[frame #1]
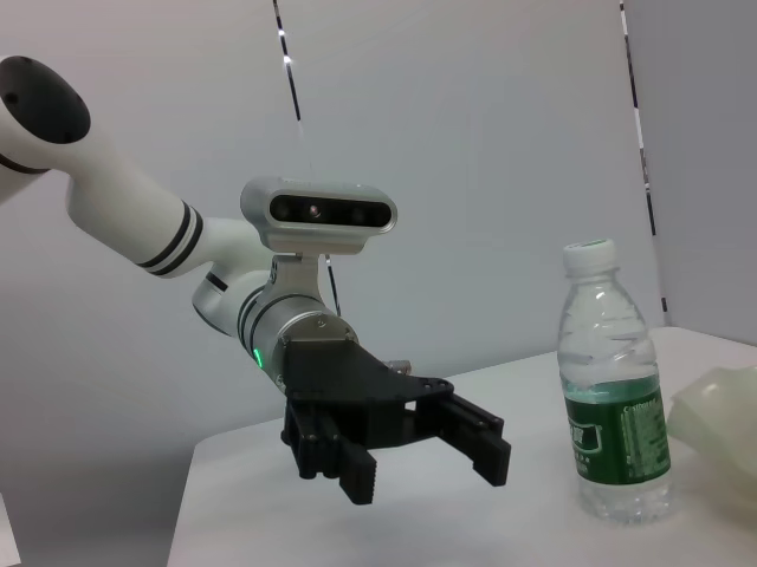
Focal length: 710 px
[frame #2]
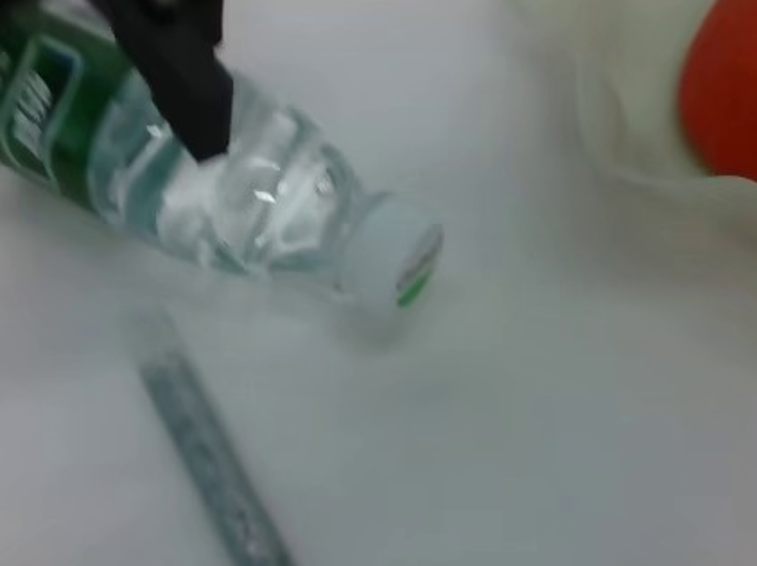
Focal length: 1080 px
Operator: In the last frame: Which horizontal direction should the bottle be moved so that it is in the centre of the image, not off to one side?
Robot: Right.
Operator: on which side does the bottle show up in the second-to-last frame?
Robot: Right.
